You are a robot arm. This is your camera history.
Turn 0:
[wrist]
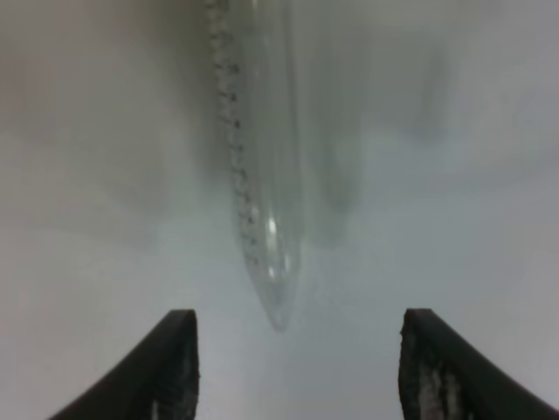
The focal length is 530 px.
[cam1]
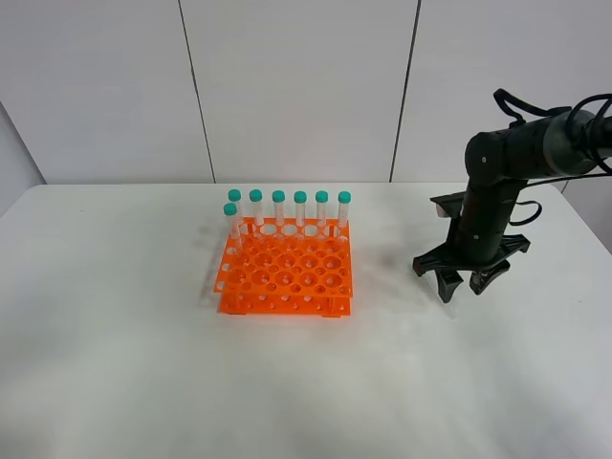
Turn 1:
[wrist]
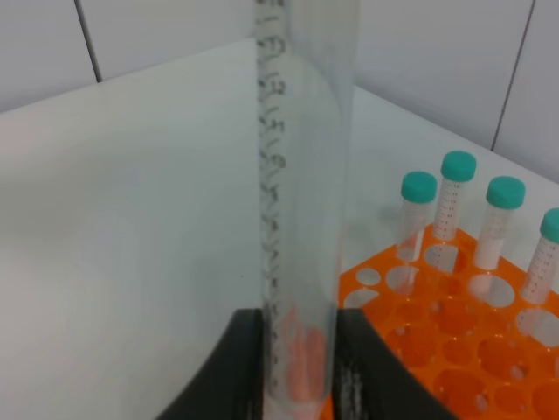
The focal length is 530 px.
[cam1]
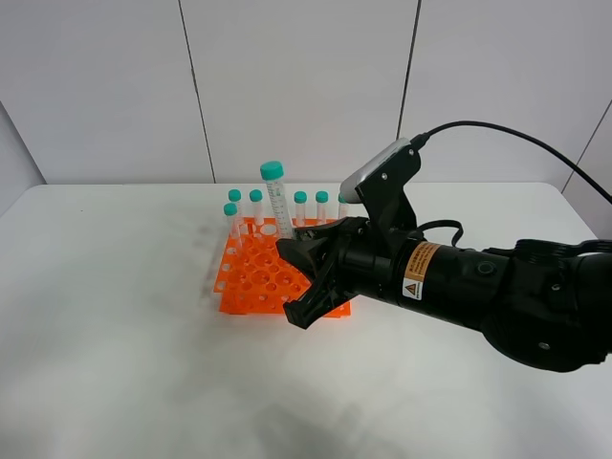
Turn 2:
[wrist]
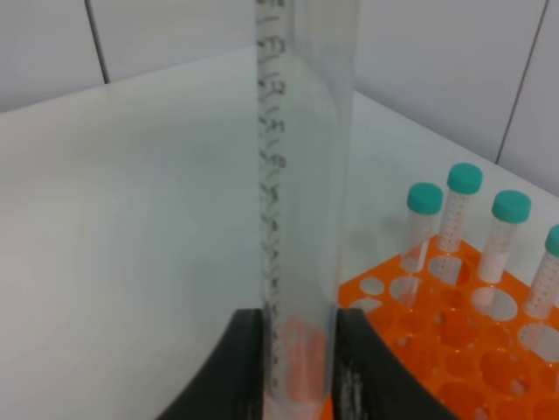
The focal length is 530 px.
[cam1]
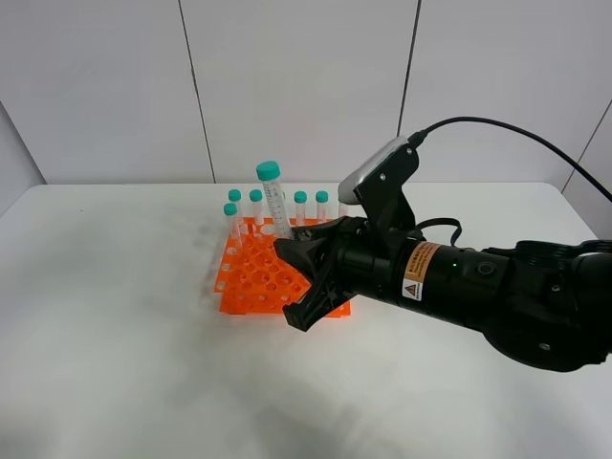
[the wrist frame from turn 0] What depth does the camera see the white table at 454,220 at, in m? Looks like 0.157 meters.
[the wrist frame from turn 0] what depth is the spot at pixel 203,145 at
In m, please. Its depth is about 0.143 meters.
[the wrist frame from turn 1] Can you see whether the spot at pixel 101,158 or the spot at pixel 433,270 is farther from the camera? the spot at pixel 101,158
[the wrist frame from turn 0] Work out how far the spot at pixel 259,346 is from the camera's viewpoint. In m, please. Somewhere near 0.171 meters.
